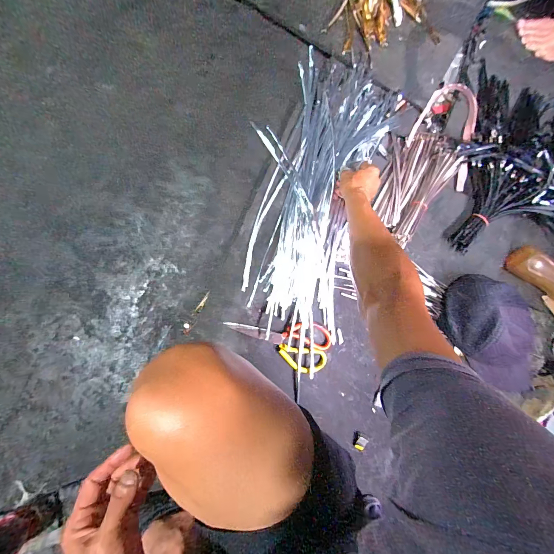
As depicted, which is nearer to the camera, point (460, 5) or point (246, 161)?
point (246, 161)

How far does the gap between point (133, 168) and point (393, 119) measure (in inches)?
23.03

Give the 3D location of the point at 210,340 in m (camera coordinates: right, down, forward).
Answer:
(-0.142, 0.135, 0.579)

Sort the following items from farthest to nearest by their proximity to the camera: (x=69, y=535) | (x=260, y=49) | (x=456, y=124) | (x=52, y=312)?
1. (x=456, y=124)
2. (x=260, y=49)
3. (x=52, y=312)
4. (x=69, y=535)

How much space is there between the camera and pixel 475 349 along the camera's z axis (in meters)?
0.565

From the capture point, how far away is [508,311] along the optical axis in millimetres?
558

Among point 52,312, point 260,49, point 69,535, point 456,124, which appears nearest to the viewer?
point 69,535

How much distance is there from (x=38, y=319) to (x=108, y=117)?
1.375 ft

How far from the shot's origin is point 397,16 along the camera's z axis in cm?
62.8

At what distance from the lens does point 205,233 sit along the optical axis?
57.8 cm

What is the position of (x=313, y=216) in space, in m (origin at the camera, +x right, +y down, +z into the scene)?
(0.079, -0.131, 0.586)

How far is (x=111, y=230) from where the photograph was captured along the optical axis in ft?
1.815

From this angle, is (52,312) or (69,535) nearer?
(69,535)

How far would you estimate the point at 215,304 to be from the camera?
584mm

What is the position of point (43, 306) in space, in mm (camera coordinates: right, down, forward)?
(-451, 56, 525)

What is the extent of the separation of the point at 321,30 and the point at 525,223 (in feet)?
2.091

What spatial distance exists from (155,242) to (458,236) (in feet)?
2.219

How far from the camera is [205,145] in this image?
1.886 ft

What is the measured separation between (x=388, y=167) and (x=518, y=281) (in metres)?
0.396

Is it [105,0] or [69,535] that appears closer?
[69,535]

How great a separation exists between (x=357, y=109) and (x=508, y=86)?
407 millimetres

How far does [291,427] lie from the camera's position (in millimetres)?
273

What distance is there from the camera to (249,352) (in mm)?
591
